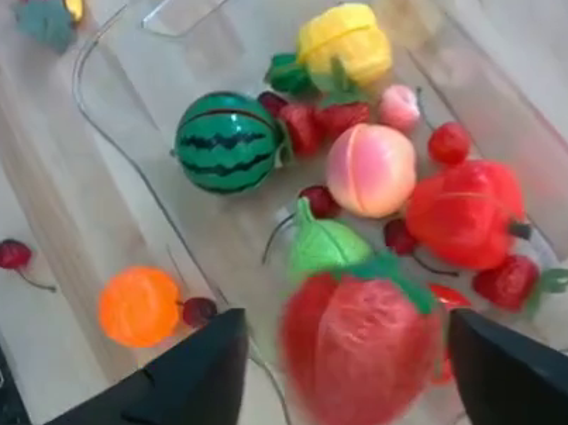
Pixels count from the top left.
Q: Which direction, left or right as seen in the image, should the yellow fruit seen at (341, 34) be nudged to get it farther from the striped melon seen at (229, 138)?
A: Right.
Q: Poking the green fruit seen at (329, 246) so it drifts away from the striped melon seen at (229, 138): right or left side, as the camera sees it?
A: Left.
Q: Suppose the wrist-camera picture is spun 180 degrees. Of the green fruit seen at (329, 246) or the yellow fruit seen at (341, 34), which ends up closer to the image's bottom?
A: The yellow fruit.
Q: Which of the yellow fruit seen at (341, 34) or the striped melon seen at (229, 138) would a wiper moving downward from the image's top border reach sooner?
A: The yellow fruit.
